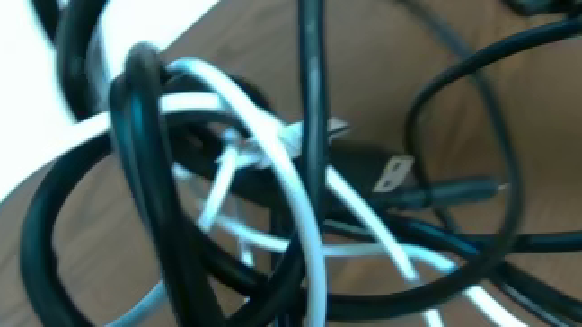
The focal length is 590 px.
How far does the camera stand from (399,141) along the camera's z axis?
0.470 m

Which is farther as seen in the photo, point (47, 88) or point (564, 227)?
point (47, 88)

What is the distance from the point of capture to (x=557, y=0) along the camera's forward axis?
64 millimetres

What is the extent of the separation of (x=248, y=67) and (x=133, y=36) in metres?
0.129

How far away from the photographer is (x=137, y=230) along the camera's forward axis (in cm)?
47.4

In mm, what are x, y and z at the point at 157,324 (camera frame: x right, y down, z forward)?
(-95, 114, 407)

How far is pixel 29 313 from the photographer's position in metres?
0.441

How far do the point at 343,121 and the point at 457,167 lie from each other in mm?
105

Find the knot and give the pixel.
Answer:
(290, 194)

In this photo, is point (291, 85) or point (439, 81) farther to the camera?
point (291, 85)

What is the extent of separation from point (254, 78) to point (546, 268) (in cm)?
32.1

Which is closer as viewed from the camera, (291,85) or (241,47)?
(291,85)

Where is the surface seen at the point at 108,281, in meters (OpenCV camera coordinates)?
(-0.141, 0.091, 0.445)

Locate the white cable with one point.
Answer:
(261, 132)

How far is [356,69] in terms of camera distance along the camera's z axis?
1.790 ft

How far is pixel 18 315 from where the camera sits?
44.2cm

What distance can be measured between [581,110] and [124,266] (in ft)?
1.220

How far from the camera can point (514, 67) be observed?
0.498m

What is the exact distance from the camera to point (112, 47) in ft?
1.934
